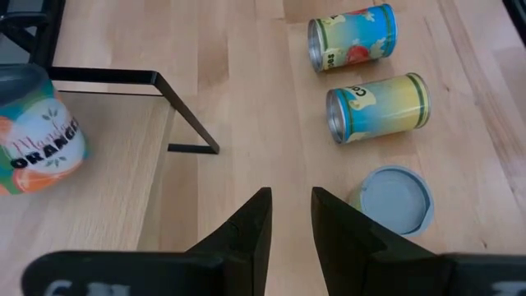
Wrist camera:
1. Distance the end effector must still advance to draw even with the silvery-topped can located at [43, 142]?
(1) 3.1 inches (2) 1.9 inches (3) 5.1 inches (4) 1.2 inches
2
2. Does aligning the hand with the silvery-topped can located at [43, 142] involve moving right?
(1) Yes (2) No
2
